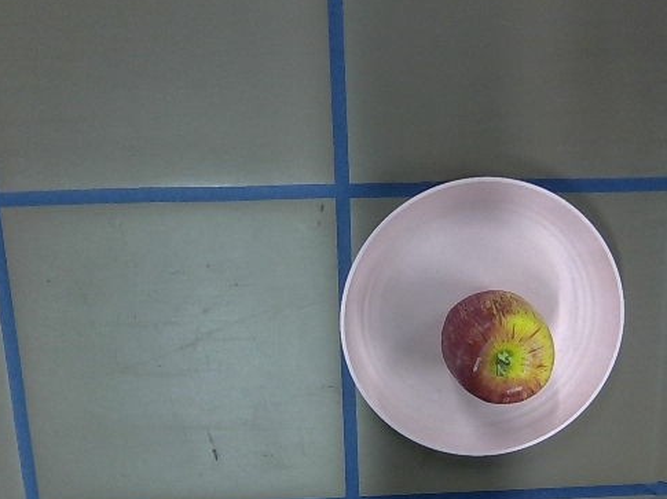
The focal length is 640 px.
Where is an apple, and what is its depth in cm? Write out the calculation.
Location: (497, 344)
Edges: (497, 290), (497, 403)
Apparent size = 403 - 290 = 113 px
Real size: about 7.7 cm
Depth = focal length * real size / apparent size = 640 * 7.7 / 113 = 43.6 cm
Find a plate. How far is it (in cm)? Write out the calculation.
Location: (469, 235)
Edges: (381, 417), (583, 216)
Apparent size = sqrt((583 - 381)^2 + (417 - 216)^2) = 285 px
Real size: about 20.2 cm
Depth = focal length * real size / apparent size = 640 * 20.2 / 285 = 45.4 cm
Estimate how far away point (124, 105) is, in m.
0.431
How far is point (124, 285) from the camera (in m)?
0.455
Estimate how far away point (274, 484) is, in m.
0.491
